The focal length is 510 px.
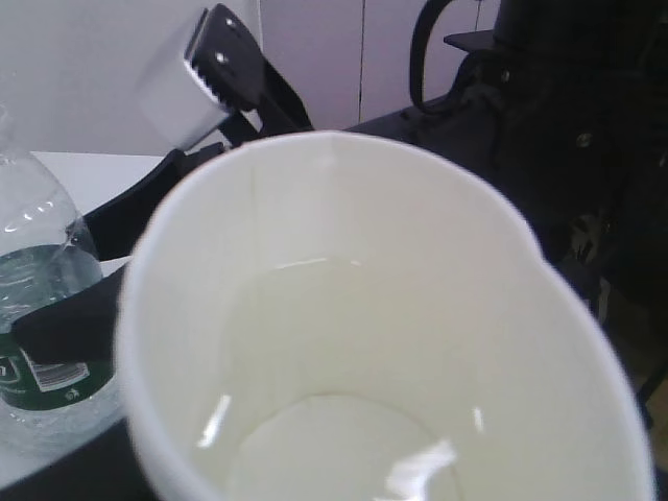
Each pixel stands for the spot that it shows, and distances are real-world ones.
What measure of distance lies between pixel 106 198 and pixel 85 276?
23.3 cm

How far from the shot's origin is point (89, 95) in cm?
82.6

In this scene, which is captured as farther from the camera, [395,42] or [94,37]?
[395,42]

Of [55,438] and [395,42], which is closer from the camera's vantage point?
[55,438]

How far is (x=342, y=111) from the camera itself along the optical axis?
2.041 m

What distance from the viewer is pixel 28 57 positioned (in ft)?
2.184

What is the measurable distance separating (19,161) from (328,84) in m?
1.870

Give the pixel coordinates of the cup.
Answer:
(355, 313)

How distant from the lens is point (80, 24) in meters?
0.777

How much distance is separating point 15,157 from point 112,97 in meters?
0.767

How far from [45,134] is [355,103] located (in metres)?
1.435

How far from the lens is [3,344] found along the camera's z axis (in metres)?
0.213

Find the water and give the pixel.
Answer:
(344, 438)

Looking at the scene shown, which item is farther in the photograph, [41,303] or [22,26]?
[22,26]

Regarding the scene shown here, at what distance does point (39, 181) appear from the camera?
0.210 m

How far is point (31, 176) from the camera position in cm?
20.7

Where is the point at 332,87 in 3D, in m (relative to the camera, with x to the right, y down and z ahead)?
(-0.007, -0.567, 1.993)

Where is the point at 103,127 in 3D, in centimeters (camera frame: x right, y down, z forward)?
(-38.9, -17.9, 87.4)

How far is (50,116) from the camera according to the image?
2.424 ft
